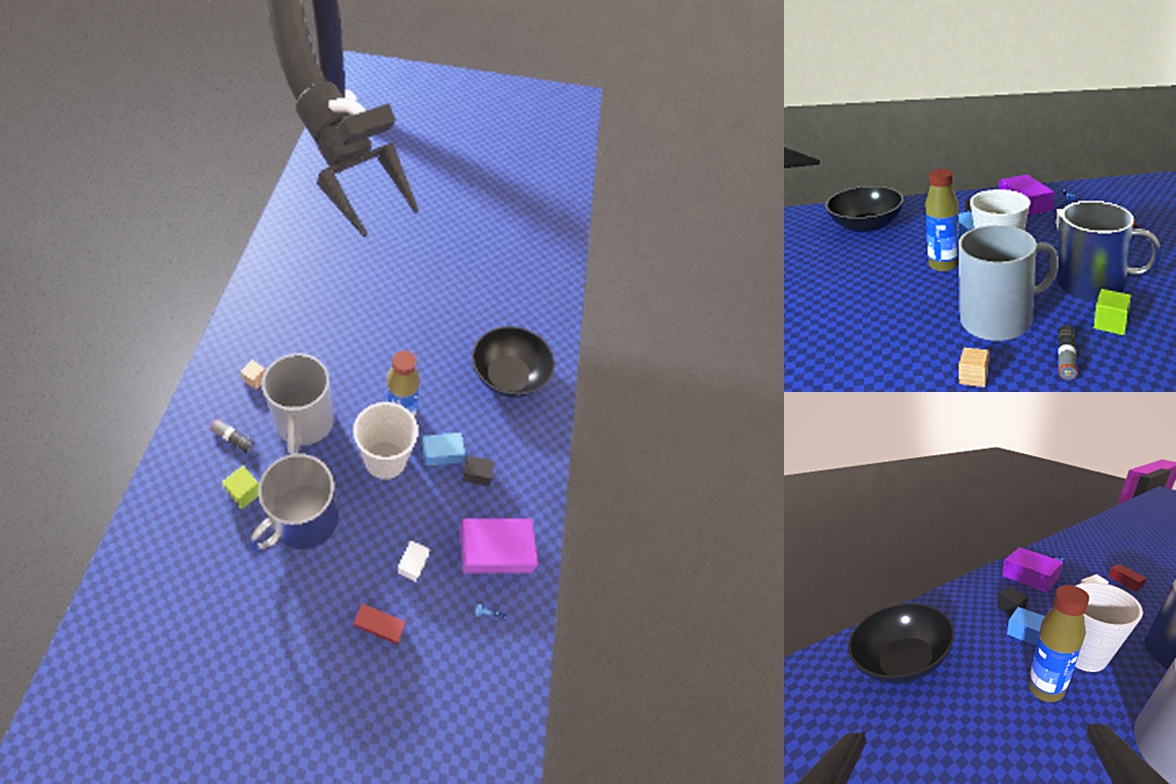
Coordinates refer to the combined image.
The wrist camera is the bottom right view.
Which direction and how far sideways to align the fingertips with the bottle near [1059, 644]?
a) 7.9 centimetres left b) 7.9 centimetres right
b

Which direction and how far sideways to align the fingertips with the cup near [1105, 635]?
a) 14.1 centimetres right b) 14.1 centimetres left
a

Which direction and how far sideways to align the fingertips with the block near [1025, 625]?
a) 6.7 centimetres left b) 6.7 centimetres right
b

